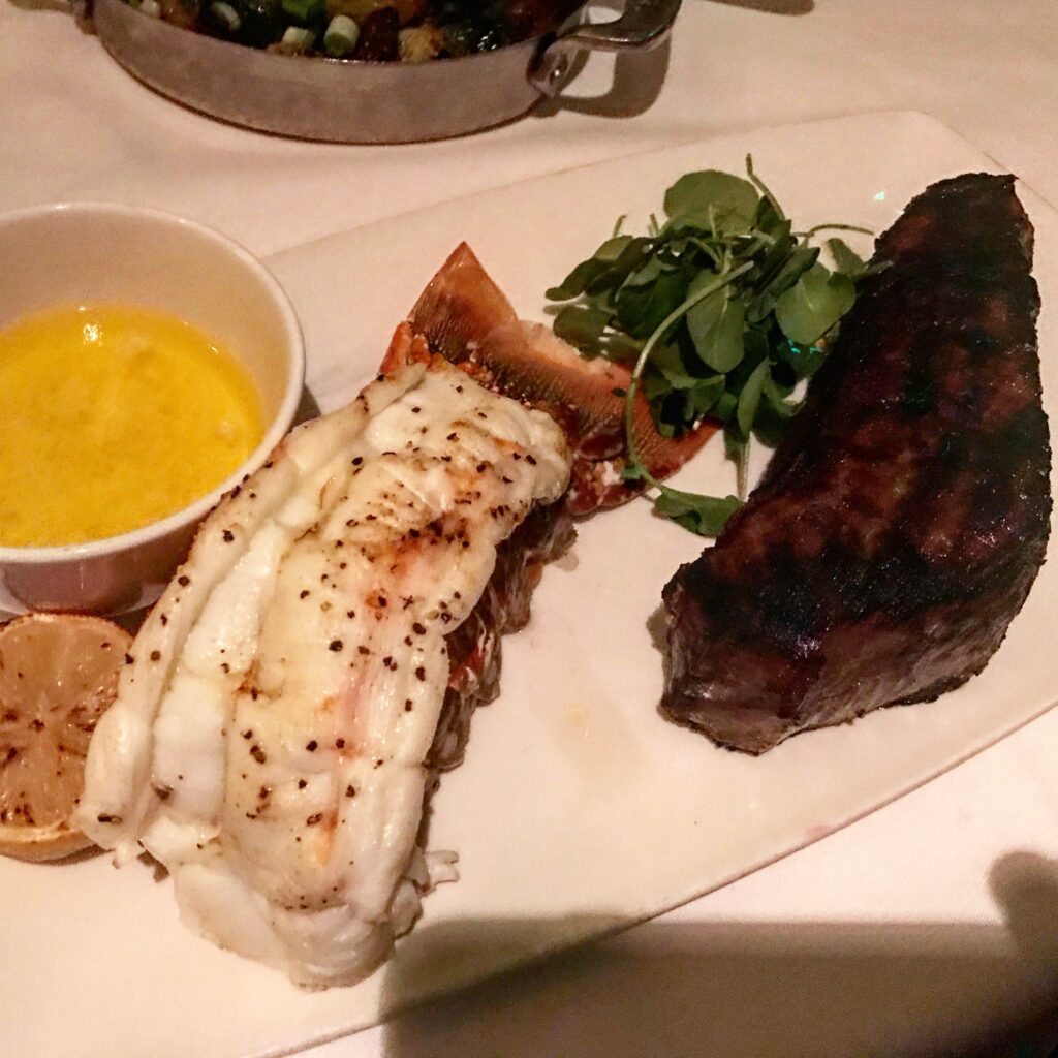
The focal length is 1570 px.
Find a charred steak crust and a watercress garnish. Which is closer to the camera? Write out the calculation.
Charred steak crust: pixel (882, 495), depth ≈ 36.4 cm
Watercress garnish: pixel (709, 318), depth ≈ 41.1 cm
Compare the depths: 36.4 < 41.1
Answer: charred steak crust
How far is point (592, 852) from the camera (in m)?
0.342
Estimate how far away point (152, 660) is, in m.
0.322
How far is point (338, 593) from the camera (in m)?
0.325
